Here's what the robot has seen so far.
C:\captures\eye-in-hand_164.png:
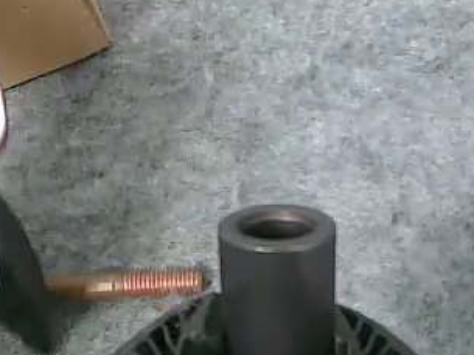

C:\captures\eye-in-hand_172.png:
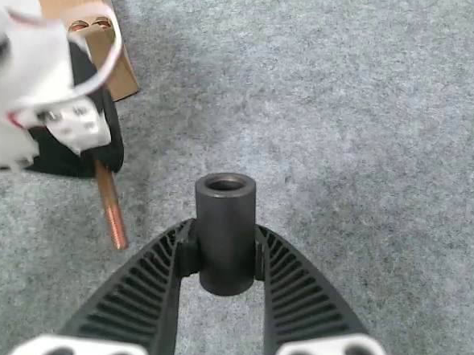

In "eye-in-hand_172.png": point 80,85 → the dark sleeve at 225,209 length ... 96 mm.
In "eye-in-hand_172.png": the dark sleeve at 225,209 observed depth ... 113 mm.
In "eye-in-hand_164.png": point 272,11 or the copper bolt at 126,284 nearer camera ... The copper bolt at 126,284.
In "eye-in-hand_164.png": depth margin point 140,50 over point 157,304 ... 56 mm.
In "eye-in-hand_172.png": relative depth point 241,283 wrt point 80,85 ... -36 mm.
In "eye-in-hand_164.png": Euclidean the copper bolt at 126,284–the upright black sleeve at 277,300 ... 136 mm.
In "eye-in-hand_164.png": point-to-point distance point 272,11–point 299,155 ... 72 mm.
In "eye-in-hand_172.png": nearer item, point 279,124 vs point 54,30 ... Point 54,30.
